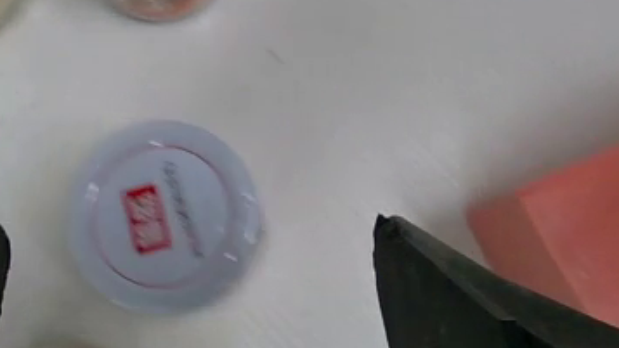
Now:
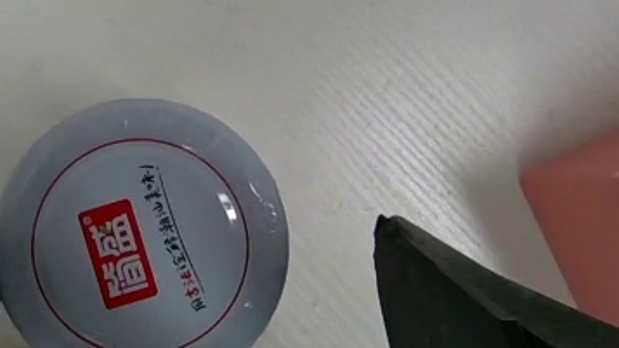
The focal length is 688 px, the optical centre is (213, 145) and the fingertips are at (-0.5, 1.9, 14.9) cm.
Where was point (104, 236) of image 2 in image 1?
[138, 206]
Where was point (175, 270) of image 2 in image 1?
[183, 231]
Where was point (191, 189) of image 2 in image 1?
[196, 179]
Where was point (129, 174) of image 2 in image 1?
[156, 168]
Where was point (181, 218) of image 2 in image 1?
[189, 197]
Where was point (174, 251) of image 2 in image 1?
[183, 220]
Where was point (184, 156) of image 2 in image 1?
[193, 157]
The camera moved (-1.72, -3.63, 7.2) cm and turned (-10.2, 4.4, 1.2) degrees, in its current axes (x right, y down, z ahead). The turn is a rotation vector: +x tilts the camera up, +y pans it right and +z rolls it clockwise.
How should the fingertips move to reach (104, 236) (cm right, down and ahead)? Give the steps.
Match in image 1: (138, 206)
Lens distortion: small
Without the rotation = (138, 206) rotated by (10.2, -4.4, -1.2) degrees = (84, 85)
Shift in y = 85 - 236 = -151 px
Pixels from centre = 85 - 145 = -60 px
Depth = (focal length × move down - pixels from centre × move ahead) / shift = (688 × (-3.63) - (-60) × 7.2) / (-151) = (-2497.44 - (-432)) / (-151) = -2065.44 / (-151) = 13.7 cm
Right of the camera = (x - centre x) × depth / focal length = (104 - 213) × 13.7 / 688 = -2.2 cm
Down from the camera = (y - centre y) × depth / focal length = (236 - 145) × 13.7 / 688 = 1.8 cm
From the fingertips = (right, down, depth) - fingertips = (-2.2, 1.8, 13.7) - (-0.5, 1.9, 14.9) = (-1.7, -0.1, -1.2) cm
Between the fingers? maybe
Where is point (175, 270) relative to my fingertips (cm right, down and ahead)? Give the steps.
Match in image 1: (183, 231)
Lens distortion: small
Without the rotation = (183, 231) rotated by (10.2, -4.4, -1.2) degrees = (131, 109)
Shift in y = 109 - 270 = -161 px
Pixels from centre = 109 - 145 = -36 px
Depth = (focal length × move down - pixels from centre × move ahead) / shift = (688 × (-3.63) - (-36) × 7.2) / (-161) = (-2497.44 - (-259.2)) / (-161) = -2238.24 / (-161) = 13.9 cm
Right of the camera = (x - centre x) × depth / focal length = (175 - 213) × 13.9 / 688 = -0.8 cm
Down from the camera = (y - centre y) × depth / focal length = (270 - 145) × 13.9 / 688 = 2.5 cm
From the fingertips = (right, down, depth) - fingertips = (-0.8, 2.5, 13.9) - (-0.5, 1.9, 14.9) = (-0.3, 0.6, -1.0) cm
Between the fingers? yes
